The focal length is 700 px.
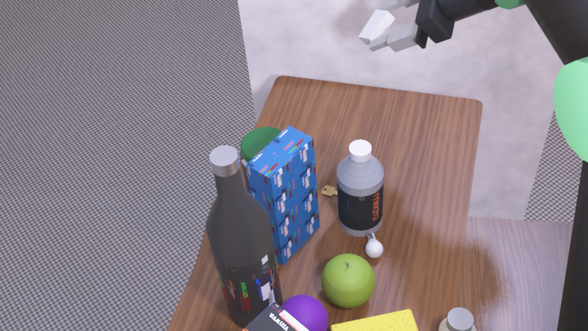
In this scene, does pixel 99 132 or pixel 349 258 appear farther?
pixel 99 132

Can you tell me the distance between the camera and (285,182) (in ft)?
2.920

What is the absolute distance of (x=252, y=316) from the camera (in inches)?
35.56

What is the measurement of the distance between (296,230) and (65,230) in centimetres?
133.0

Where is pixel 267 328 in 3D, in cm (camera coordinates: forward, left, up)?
(72.9, 2.8, -17.0)

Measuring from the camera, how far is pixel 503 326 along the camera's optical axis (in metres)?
0.911

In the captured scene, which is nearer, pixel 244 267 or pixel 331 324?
pixel 244 267

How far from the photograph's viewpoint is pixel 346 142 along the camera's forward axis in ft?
3.782

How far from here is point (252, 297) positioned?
2.859 feet

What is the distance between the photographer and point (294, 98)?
48.60 inches

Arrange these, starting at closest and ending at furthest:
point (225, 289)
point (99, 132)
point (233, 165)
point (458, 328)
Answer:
point (233, 165) → point (458, 328) → point (225, 289) → point (99, 132)

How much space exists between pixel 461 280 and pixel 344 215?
0.185m

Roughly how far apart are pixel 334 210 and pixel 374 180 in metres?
0.133

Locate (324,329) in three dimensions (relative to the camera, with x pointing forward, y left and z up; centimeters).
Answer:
(88.1, -3.9, -20.7)

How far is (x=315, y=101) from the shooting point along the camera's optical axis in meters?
1.225

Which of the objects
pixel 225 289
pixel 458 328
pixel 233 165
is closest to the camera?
pixel 233 165

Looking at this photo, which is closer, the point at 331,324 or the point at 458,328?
the point at 458,328

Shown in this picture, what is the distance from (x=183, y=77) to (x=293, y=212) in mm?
1703

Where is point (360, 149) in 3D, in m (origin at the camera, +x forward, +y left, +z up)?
(0.927, -0.089, 0.021)

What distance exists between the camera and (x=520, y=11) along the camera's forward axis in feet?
3.845

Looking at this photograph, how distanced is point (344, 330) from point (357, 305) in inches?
1.67

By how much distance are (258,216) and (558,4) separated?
0.383 m

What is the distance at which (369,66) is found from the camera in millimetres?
1302
